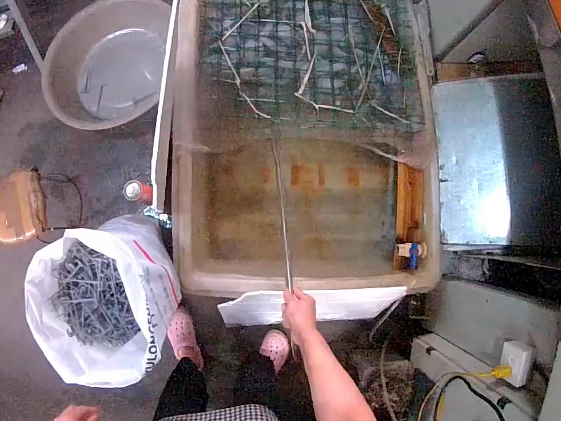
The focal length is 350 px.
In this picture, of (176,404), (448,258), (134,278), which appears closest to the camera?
(134,278)

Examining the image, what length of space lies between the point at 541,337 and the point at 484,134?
608 millimetres

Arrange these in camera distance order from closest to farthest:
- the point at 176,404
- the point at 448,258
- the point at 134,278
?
1. the point at 134,278
2. the point at 176,404
3. the point at 448,258

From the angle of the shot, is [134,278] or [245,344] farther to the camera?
[245,344]

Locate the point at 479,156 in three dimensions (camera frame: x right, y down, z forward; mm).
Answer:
(610, -171, 936)

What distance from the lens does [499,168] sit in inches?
35.02

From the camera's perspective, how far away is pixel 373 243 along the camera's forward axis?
1.129 metres

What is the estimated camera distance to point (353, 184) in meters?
1.149

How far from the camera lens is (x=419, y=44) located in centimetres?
102.4

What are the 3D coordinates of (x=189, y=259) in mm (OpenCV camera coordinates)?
(-249, 135, 940)

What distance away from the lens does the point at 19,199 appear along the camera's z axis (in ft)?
2.864

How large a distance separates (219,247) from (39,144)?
33.11 inches

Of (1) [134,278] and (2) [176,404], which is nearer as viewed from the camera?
(1) [134,278]

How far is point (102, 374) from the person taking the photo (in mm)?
631

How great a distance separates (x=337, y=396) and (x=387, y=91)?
916mm

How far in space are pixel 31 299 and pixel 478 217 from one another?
1.216 m

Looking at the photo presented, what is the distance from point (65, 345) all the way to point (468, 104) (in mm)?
1315

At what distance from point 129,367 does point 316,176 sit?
0.808 metres

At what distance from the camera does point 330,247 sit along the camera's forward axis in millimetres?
1153

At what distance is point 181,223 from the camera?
0.949 meters

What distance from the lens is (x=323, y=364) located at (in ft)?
1.645

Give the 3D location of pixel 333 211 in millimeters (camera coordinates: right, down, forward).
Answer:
(174, 3, 1152)
